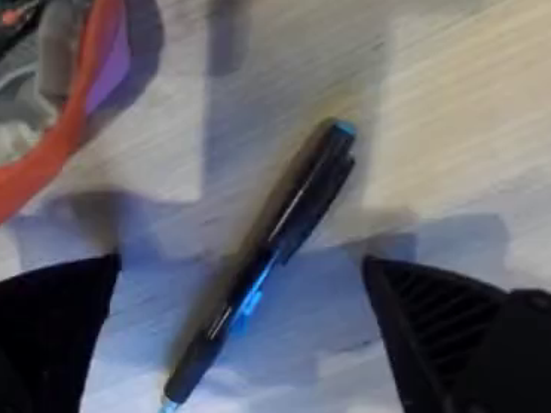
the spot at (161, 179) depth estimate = 19.5 cm
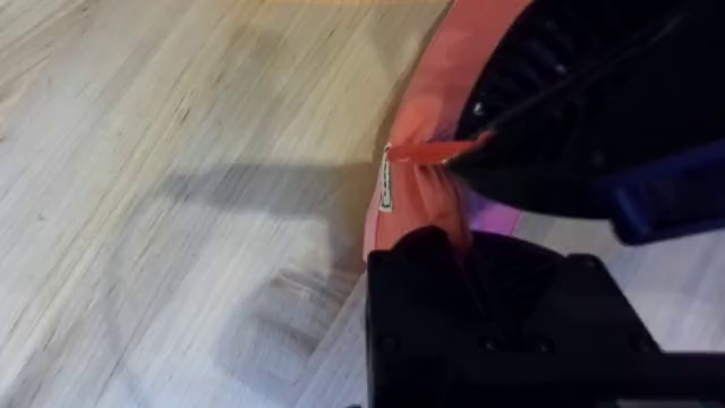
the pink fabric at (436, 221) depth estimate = 18.8 cm
